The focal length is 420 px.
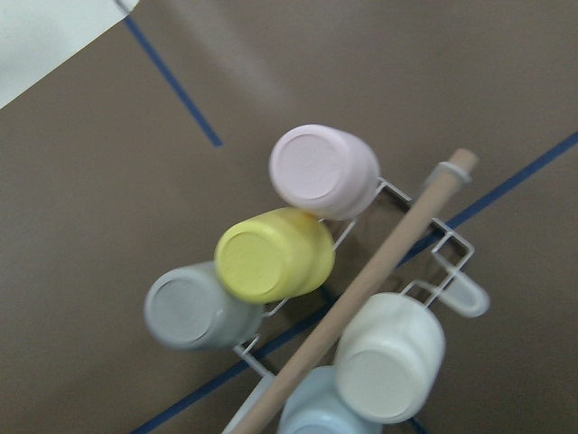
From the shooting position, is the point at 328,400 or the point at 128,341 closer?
the point at 328,400

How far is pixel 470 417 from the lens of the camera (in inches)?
15.64

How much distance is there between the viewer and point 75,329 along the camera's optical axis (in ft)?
1.480

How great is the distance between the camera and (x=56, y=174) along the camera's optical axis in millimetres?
473

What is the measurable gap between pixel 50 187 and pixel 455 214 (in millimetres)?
440

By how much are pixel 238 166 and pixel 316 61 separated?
142 mm

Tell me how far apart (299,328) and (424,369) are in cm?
18.1

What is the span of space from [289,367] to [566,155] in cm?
35.0

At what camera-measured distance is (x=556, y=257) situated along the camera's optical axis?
0.404 m

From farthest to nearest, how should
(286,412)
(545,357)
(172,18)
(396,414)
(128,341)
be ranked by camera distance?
(172,18) → (128,341) → (545,357) → (286,412) → (396,414)

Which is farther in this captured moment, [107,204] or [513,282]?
[107,204]

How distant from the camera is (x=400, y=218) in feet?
1.394

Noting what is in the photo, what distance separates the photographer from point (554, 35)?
1.400ft

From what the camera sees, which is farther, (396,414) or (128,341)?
(128,341)

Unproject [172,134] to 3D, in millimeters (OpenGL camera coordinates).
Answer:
(-129, 93, -463)

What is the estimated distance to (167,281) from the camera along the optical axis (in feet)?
0.935

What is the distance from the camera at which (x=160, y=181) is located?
1.504ft

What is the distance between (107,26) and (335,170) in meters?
0.378

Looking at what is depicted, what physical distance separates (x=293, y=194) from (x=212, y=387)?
25.2 centimetres

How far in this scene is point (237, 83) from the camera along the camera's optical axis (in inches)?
18.13

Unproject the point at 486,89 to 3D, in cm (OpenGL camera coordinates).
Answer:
(20.2, 13.3, -42.9)

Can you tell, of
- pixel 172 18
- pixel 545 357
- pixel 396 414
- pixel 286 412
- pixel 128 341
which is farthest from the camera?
pixel 172 18

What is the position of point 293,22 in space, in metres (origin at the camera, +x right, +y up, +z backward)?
(0.005, 0.216, -0.461)
